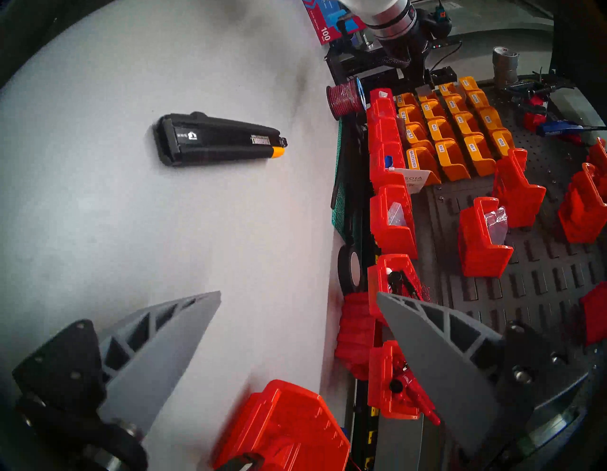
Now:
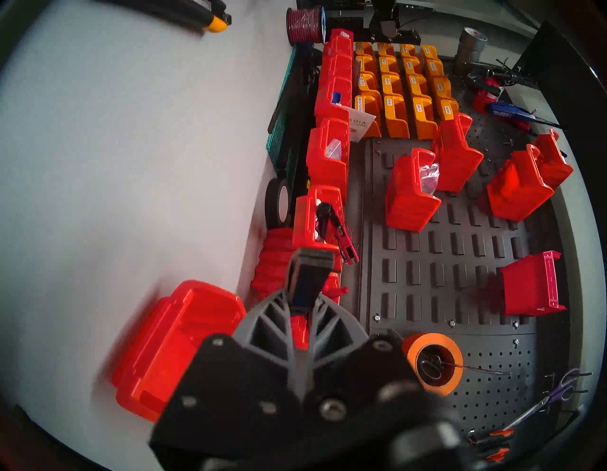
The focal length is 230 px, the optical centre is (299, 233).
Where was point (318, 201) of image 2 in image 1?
[388, 270]
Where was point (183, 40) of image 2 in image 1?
[253, 171]
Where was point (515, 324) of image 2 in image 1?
[595, 350]
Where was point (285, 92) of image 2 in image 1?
[339, 166]
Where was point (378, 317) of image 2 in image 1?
hidden
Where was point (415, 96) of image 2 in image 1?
[465, 136]
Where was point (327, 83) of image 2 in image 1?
[377, 150]
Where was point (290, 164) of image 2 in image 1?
[356, 228]
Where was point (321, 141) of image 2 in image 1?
[381, 210]
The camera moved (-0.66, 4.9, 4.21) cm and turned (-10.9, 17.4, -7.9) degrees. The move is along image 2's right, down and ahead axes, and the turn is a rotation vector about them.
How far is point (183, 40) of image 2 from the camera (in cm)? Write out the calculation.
Same point in image 1: (253, 171)
Lens distortion: too large to triangulate
Depth ≈ 18.5 cm
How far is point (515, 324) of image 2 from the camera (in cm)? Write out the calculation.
Same point in image 1: (595, 350)
Lens distortion: too large to triangulate
Depth ≈ 39.5 cm
